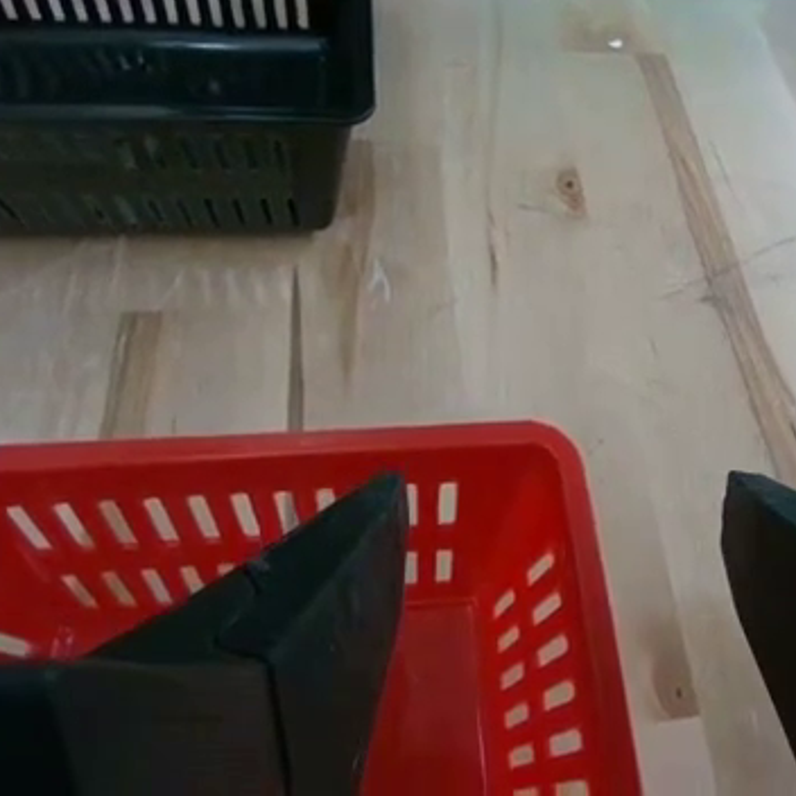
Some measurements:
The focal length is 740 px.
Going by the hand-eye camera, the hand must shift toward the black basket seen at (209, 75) up.
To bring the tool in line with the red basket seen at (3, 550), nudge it left.
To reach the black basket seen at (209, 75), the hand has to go left.
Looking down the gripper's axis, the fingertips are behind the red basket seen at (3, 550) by 1 cm.
